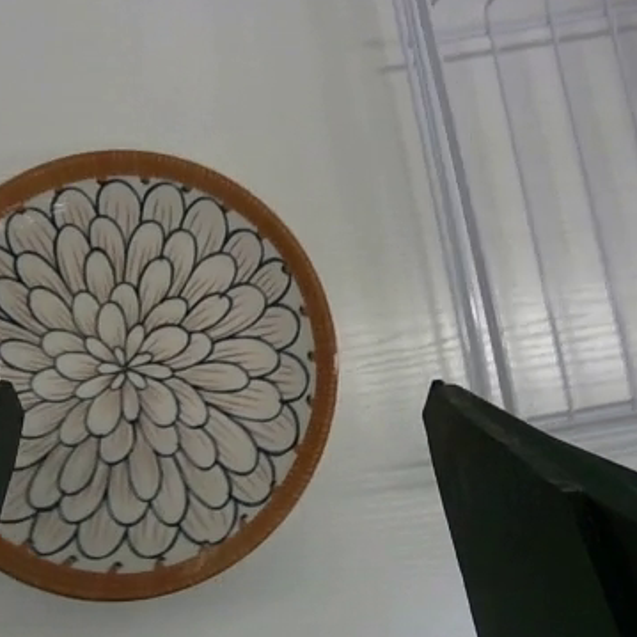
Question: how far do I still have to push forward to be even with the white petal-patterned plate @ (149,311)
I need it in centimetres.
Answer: About 14.2 centimeters along the axis.

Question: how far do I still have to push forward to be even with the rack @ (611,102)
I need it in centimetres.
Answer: About 23.3 centimeters along the axis.

